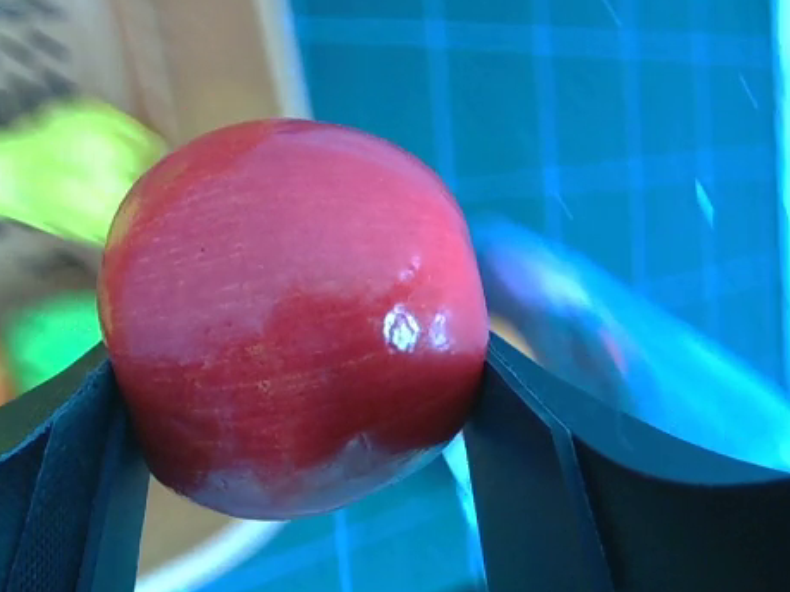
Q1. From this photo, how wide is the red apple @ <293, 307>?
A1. The red apple @ <293, 307> is approximately 6.5 cm in width.

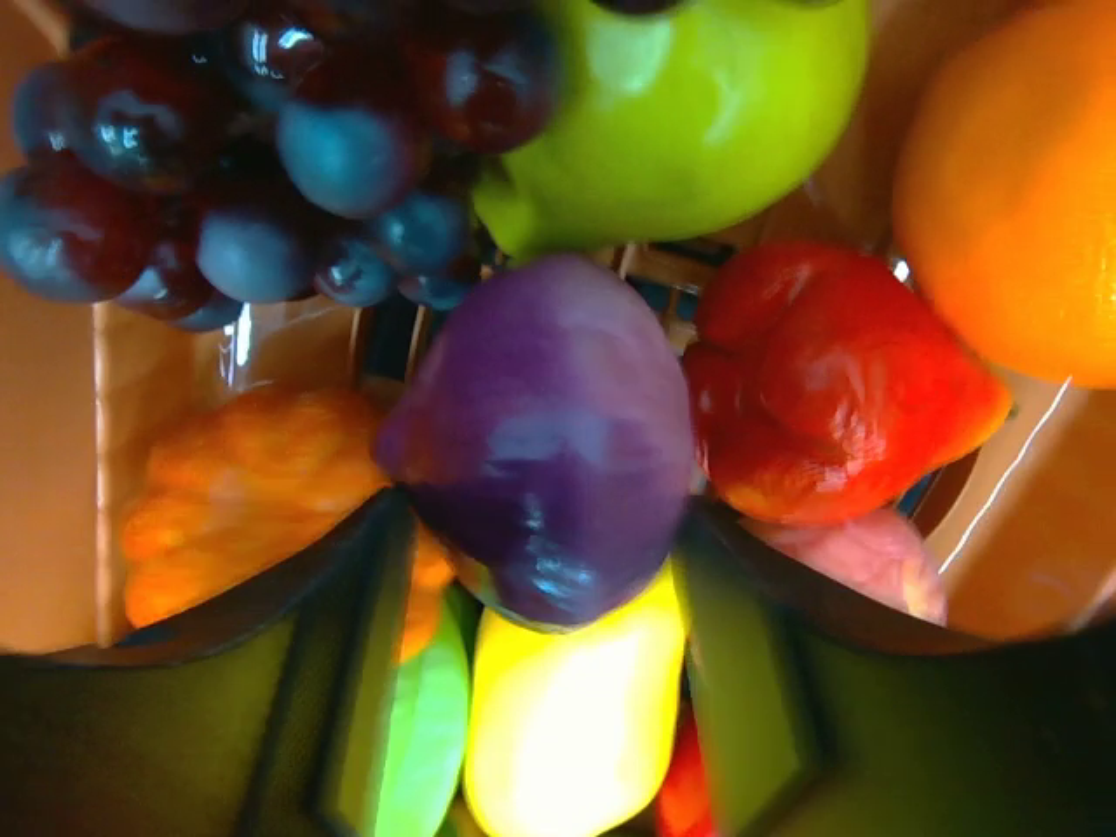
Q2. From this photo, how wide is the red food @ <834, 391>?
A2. The red food @ <834, 391> is approximately 5.5 cm in width.

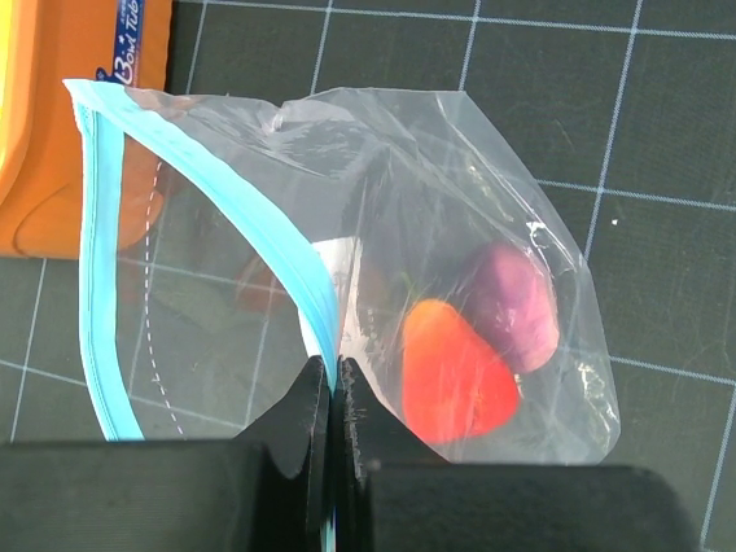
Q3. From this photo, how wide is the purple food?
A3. The purple food is approximately 8.4 cm in width.

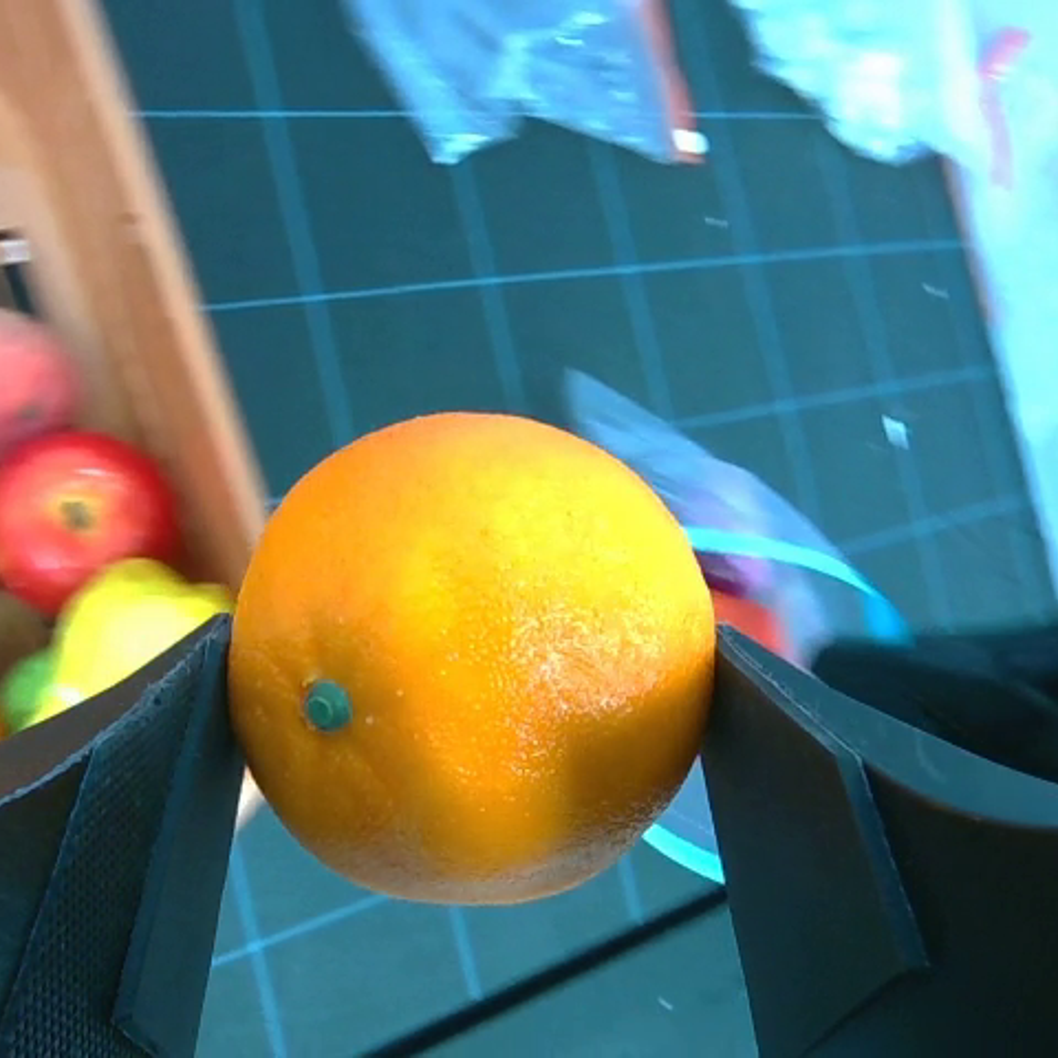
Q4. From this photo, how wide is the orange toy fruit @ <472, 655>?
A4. The orange toy fruit @ <472, 655> is approximately 6.9 cm in width.

